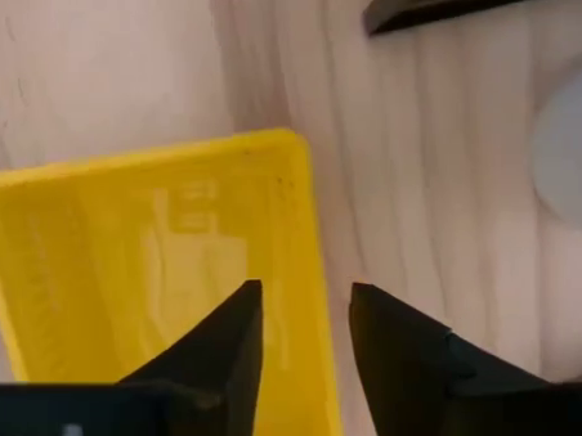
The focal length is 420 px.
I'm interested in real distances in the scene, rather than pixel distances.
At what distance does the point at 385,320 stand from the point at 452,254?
6.18 inches

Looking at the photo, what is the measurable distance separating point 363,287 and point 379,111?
12.8 centimetres

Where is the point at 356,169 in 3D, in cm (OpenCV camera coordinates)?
(3.2, -2.4, 21.1)

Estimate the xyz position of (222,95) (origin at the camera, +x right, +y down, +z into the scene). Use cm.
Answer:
(-3.3, -5.9, 20.0)

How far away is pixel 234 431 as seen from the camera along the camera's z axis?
0.206 ft

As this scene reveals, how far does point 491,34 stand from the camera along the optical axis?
0.203m

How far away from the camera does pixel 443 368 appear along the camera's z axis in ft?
0.208

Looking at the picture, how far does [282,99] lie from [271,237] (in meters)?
0.067

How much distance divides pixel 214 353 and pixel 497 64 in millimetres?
203

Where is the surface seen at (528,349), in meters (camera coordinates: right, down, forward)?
(0.133, 0.074, 0.238)

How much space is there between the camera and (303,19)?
196 mm

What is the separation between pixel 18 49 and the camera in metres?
0.189

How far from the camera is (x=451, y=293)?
0.749 feet

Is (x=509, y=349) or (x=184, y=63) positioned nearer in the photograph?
(x=184, y=63)

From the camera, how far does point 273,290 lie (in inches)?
8.42

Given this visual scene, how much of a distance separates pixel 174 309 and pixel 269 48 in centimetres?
13.8

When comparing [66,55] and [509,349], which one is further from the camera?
[509,349]

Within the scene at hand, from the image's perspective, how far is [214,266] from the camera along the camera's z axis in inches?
8.31

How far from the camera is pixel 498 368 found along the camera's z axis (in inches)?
2.51
